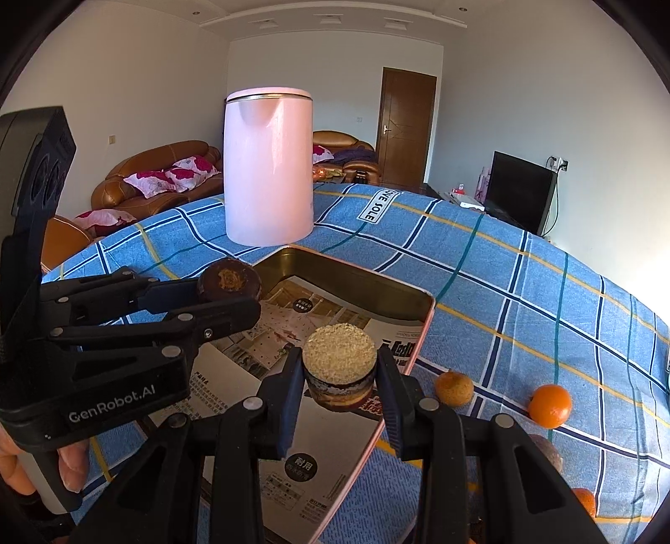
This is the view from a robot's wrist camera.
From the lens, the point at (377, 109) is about 335.4 centimetres away.
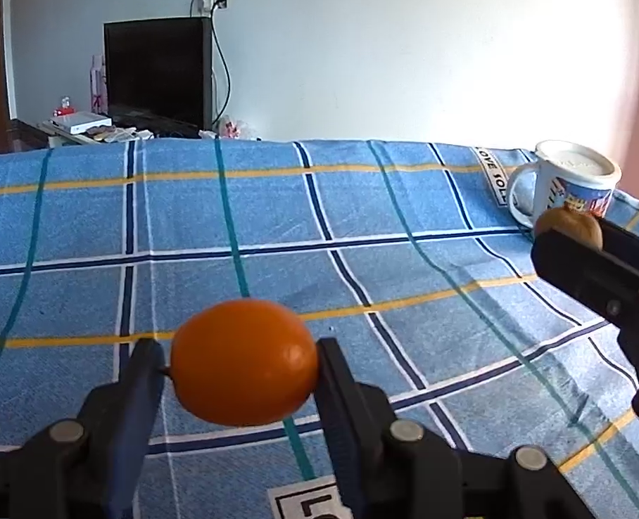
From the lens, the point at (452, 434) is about 20.0 centimetres away.
